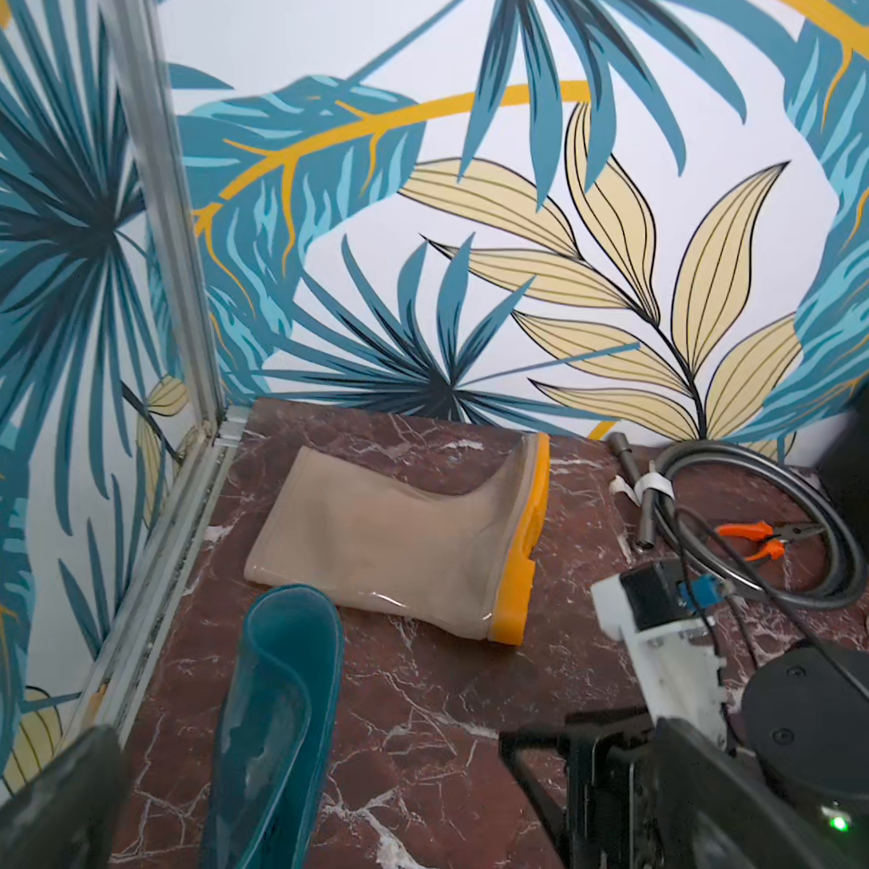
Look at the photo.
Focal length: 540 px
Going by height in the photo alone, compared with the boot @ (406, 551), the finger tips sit lower.
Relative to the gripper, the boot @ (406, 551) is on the right.
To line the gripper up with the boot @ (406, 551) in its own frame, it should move 2.2 cm to the right and 25.0 cm down.
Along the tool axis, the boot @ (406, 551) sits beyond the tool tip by 37.0 cm.
